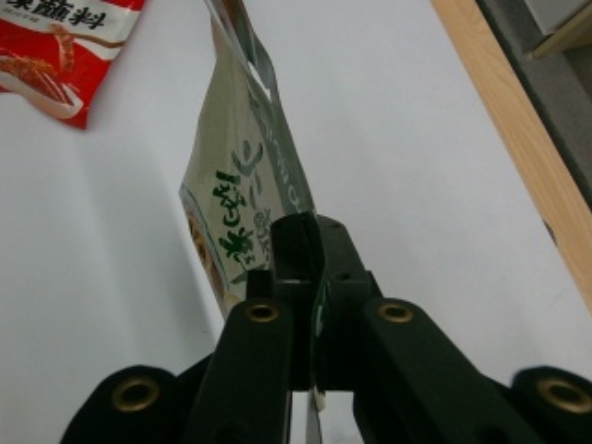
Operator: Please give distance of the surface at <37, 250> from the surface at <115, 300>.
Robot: ~6.4 centimetres
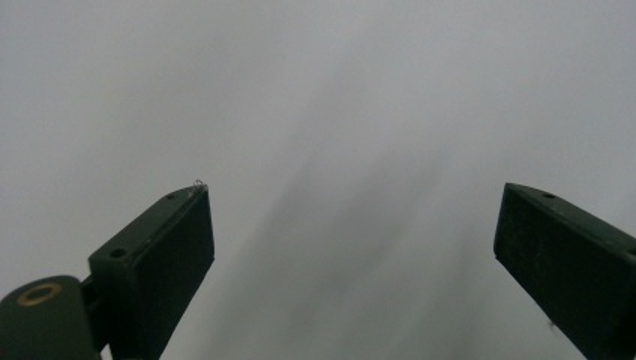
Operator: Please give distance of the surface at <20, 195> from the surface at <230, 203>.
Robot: ~10.5 centimetres
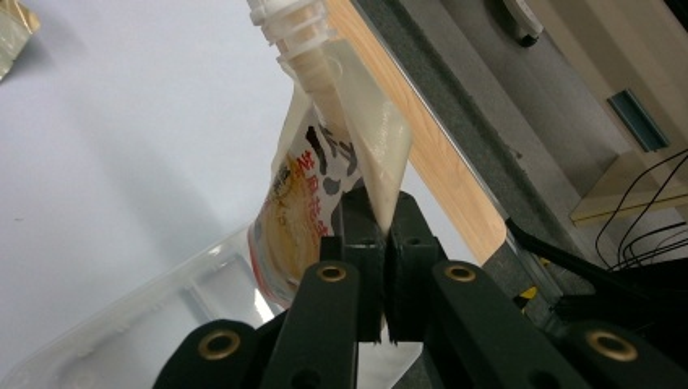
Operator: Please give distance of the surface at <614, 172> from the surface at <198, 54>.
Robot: ~180.1 centimetres
